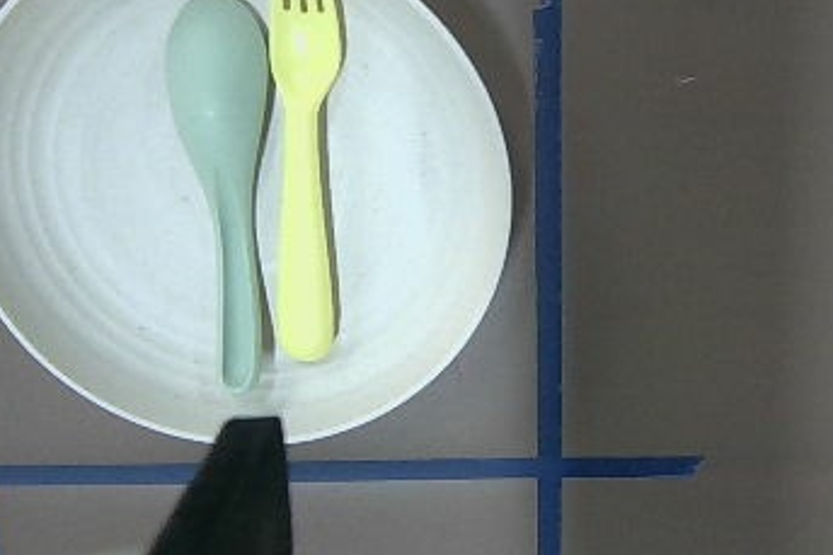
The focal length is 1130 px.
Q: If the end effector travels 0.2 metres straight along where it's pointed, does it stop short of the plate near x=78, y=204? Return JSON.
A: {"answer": true}
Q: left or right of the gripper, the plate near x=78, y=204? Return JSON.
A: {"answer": "left"}
